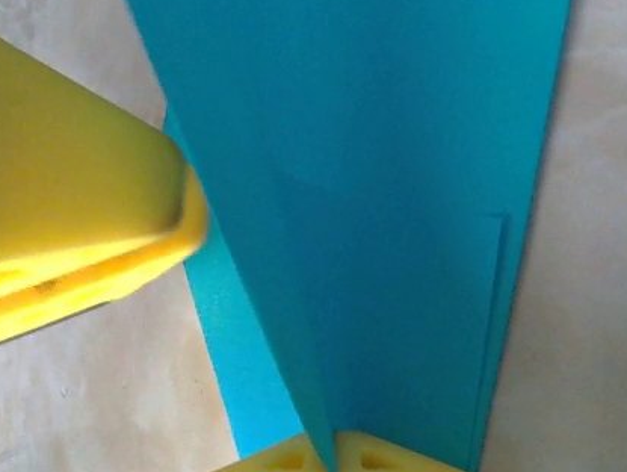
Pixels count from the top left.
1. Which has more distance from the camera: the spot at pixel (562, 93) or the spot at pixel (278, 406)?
I'd go with the spot at pixel (278, 406).
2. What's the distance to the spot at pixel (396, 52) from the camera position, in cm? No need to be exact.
It's roughly 10 cm from the lens.
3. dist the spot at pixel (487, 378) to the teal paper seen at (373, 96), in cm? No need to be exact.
Somewhere around 5 cm.
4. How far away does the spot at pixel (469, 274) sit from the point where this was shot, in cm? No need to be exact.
I'd estimate 9 cm.
